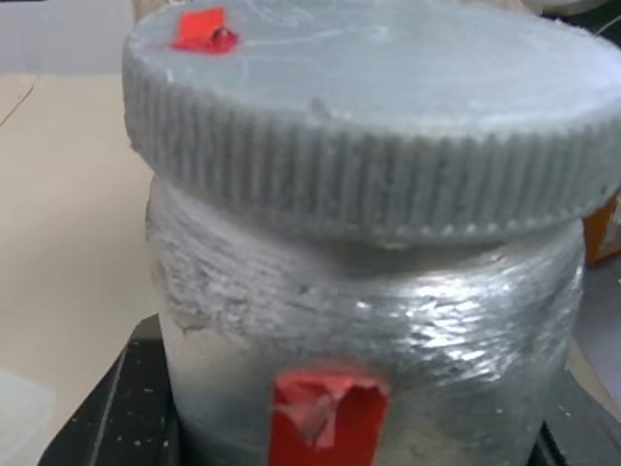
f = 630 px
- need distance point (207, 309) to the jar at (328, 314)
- About 11 mm.
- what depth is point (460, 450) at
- About 60 mm.
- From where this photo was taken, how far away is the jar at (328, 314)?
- About 55 mm.
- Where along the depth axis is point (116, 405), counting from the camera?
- About 66 mm.
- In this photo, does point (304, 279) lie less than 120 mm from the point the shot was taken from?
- Yes.
